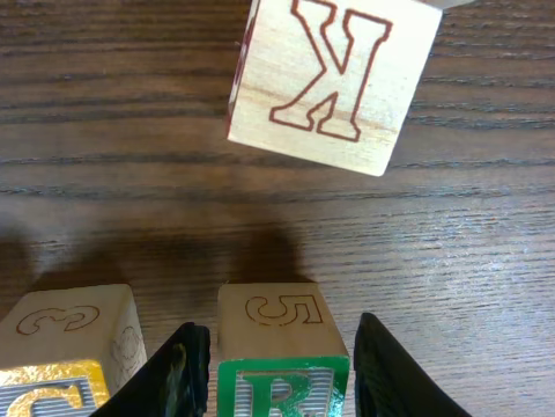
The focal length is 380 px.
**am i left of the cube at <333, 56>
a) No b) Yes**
b

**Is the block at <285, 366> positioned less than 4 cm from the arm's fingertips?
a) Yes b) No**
a

